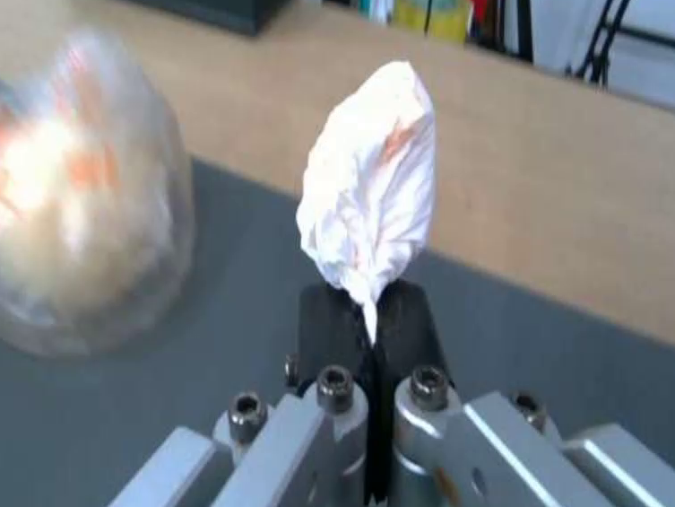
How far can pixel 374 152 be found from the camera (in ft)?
0.355

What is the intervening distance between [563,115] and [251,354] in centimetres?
32.3

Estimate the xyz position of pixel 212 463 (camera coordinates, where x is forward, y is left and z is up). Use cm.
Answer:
(7.4, 2.2, -2.8)

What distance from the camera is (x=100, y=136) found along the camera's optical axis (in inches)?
6.55

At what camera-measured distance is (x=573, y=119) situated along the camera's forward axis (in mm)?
379

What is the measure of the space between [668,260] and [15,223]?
338mm

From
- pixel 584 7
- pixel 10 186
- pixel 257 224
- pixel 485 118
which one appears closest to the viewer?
pixel 10 186

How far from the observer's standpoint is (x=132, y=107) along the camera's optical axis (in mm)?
179

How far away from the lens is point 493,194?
0.290 metres

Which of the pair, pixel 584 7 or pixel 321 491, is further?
pixel 584 7

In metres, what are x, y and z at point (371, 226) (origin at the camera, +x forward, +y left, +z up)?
(0.112, -0.009, 0.005)

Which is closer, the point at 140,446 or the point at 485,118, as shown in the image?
the point at 140,446

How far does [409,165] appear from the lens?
0.368 feet

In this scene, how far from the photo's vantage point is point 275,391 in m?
0.180

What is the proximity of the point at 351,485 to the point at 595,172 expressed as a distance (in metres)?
0.309

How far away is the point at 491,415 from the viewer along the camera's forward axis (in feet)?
0.262

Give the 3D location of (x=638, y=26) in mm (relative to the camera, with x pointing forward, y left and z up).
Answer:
(2335, -1550, 876)

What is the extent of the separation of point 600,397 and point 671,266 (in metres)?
0.112

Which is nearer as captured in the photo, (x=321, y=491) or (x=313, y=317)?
(x=321, y=491)

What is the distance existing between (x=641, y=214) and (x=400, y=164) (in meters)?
0.264

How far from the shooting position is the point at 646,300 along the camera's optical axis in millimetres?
245

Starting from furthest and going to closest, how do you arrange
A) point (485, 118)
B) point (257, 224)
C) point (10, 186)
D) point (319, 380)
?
1. point (485, 118)
2. point (257, 224)
3. point (10, 186)
4. point (319, 380)

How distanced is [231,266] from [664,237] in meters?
0.270
